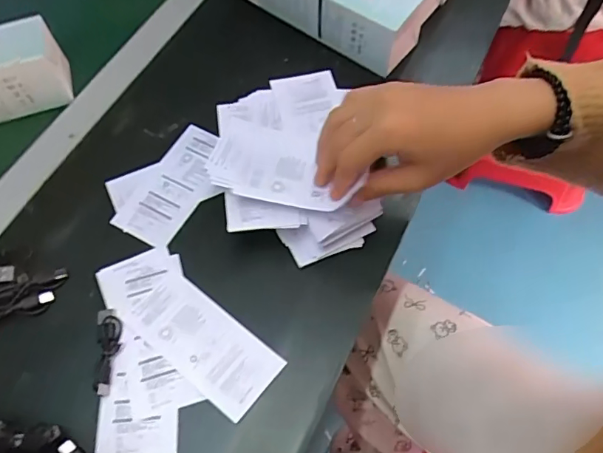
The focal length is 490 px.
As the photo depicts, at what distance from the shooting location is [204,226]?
0.410 m

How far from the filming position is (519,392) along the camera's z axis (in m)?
0.508

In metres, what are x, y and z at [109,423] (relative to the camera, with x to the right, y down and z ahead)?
(-0.135, 0.139, 0.344)

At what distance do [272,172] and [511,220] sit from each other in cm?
45.2

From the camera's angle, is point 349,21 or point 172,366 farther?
point 349,21

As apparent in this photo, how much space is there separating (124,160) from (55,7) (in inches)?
12.29

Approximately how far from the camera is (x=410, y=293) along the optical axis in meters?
0.560

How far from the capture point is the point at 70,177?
0.434m

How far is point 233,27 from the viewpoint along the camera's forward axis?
0.508 m

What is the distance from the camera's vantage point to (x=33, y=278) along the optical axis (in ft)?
1.270

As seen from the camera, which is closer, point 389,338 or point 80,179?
point 80,179

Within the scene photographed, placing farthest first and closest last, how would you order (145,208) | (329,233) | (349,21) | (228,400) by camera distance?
1. (349,21)
2. (145,208)
3. (329,233)
4. (228,400)

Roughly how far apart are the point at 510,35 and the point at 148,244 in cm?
80.5

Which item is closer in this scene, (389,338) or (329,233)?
(329,233)

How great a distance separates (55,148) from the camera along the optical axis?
47.3 centimetres

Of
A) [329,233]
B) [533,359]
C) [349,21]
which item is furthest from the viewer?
[533,359]

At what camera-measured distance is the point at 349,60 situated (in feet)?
1.662

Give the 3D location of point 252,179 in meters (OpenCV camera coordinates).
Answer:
(-0.038, -0.036, 0.382)

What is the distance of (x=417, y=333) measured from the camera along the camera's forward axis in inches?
20.72

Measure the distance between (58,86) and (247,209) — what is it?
245 mm

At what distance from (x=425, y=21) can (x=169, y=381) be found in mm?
454

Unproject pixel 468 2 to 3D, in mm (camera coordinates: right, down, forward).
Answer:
(196, -262, 586)

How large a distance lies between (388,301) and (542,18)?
2.533 feet
